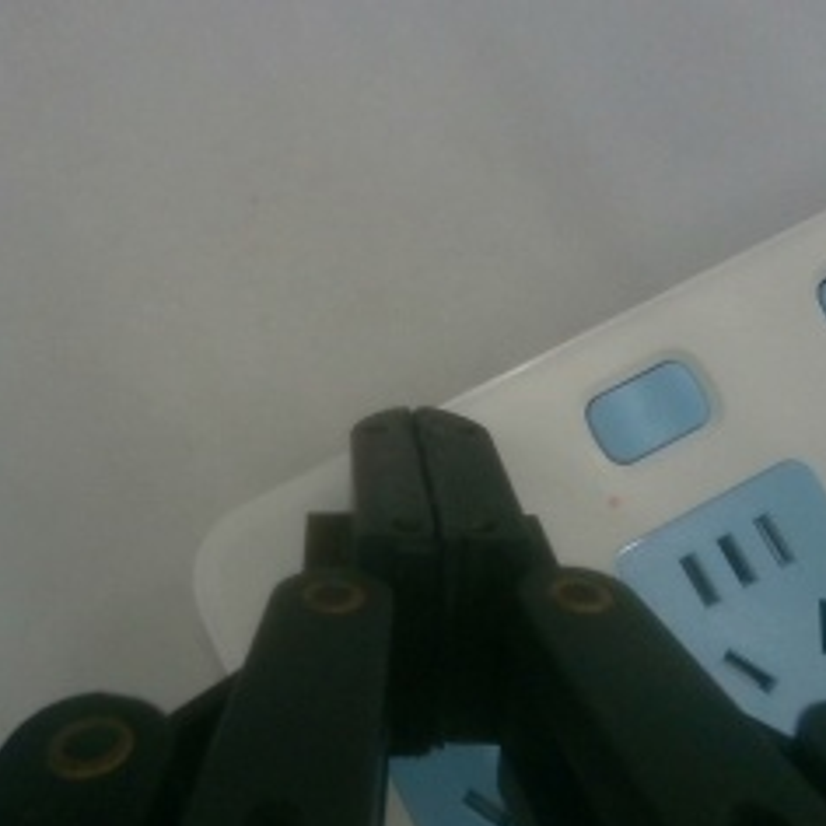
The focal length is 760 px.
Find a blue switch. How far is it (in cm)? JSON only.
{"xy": [652, 411], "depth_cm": 11.5}
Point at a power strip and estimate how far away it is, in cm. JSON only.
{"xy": [792, 446], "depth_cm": 11.4}
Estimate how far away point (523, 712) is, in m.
0.071
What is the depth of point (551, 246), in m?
0.149
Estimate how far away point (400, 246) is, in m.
0.150
